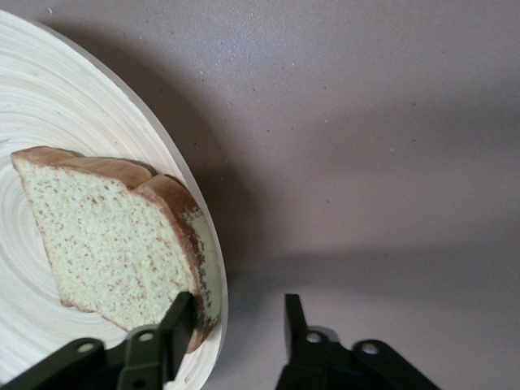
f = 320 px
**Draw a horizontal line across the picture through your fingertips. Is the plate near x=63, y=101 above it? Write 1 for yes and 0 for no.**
1.

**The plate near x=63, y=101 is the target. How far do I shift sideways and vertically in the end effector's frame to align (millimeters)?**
The alignment correction needed for the plate near x=63, y=101 in the gripper's frame is 98 mm to the left and 110 mm up.

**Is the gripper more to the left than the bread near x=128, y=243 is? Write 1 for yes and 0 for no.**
0

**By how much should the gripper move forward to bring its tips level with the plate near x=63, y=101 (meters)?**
In the gripper's forward direction, the gap from the tips to the plate near x=63, y=101 measures 0.021 m.

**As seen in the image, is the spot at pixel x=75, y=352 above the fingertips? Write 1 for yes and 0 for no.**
0.

